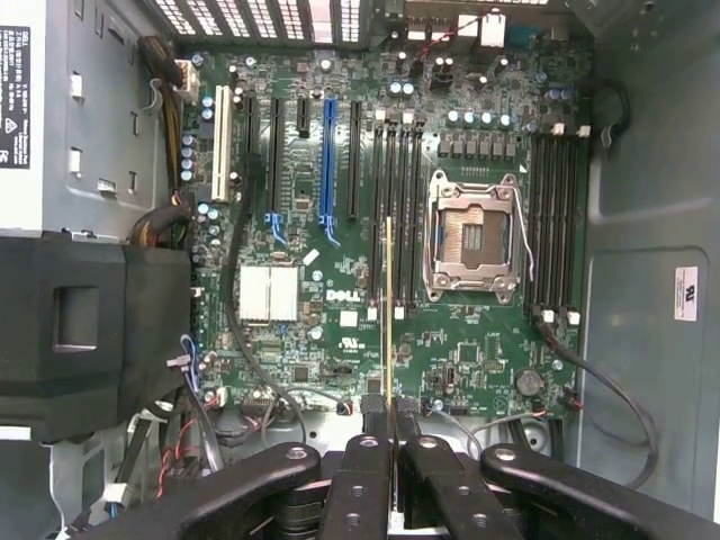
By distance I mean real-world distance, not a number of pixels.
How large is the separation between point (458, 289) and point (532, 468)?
25.8 cm

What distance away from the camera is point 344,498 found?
0.082m

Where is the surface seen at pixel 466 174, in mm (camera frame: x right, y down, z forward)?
(85, -80, 350)

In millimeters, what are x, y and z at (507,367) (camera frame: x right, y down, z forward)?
(120, 74, 355)

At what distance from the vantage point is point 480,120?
343 mm

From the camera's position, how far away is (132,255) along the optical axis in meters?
0.241

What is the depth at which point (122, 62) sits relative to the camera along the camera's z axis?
0.268 metres

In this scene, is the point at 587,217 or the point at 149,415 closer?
the point at 149,415

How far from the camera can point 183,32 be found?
0.328 m

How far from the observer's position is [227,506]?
0.273ft

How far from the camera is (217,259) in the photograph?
34.9 centimetres

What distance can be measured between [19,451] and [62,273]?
0.471 ft

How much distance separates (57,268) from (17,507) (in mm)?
192

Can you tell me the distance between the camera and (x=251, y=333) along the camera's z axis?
0.350 metres

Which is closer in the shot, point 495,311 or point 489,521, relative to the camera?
point 489,521

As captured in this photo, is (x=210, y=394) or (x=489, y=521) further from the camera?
(x=210, y=394)

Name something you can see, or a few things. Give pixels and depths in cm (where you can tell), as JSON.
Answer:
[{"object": "square processor socket", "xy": [473, 242], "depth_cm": 34.9}, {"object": "black shroud", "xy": [78, 326], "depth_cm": 21.9}, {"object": "ram", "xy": [388, 314]}]

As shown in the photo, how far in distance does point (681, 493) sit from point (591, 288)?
14.9 cm
